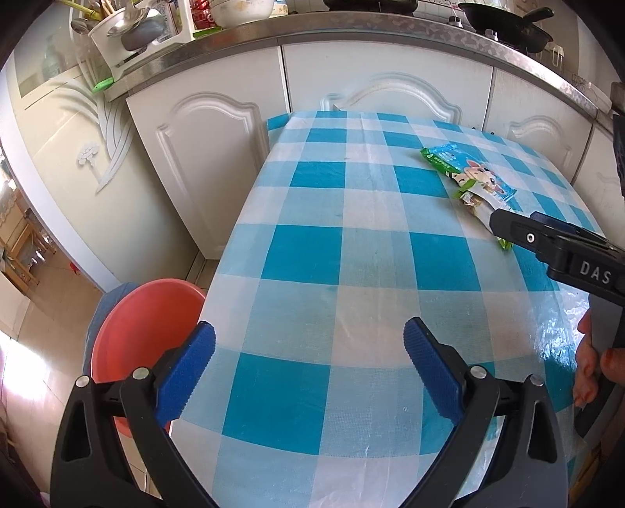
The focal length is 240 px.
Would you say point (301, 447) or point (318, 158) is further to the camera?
point (318, 158)

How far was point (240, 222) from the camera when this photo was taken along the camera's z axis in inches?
8.32

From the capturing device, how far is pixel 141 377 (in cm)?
6.0

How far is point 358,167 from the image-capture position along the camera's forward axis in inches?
10.11

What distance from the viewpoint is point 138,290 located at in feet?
0.891

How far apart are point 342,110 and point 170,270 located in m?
0.742

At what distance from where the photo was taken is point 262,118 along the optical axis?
42.4 cm

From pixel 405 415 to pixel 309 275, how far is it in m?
0.114

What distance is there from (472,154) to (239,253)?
35.7cm

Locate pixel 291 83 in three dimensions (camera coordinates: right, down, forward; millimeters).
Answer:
(-32, -318, 362)

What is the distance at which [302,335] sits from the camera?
143 mm

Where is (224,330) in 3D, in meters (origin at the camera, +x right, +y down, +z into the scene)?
(-0.056, 0.051, 0.147)

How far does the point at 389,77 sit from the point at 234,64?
0.943ft

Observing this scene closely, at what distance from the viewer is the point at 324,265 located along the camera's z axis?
17.5cm

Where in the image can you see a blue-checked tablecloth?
[351,254]

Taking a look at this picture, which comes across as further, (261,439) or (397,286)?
(397,286)

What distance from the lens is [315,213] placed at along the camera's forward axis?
21.1 centimetres

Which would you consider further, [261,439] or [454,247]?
[454,247]

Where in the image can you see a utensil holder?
(109, 47)

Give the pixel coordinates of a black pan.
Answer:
(511, 23)
